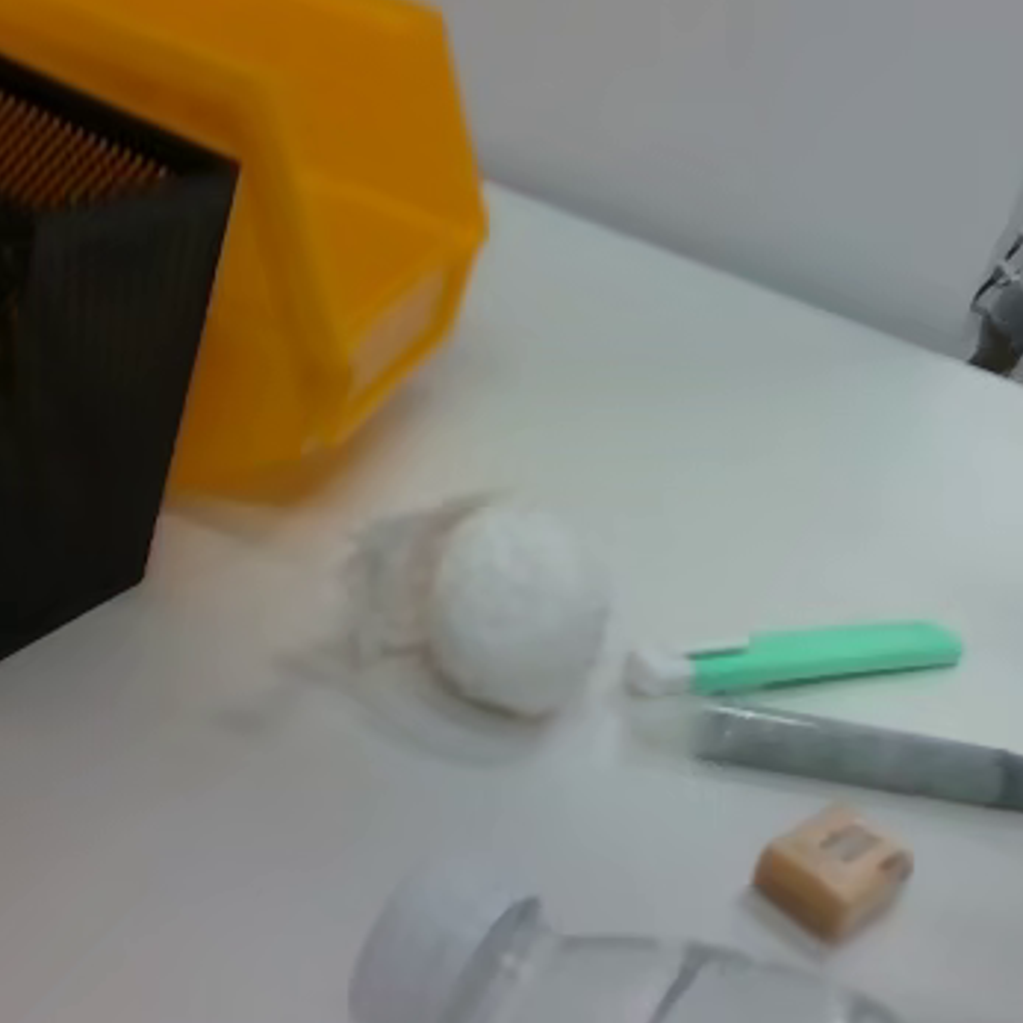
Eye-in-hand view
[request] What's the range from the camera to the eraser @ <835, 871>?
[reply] The distance from the camera to the eraser @ <835, 871> is 0.393 meters.
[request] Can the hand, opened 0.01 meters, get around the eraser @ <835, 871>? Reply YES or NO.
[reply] NO
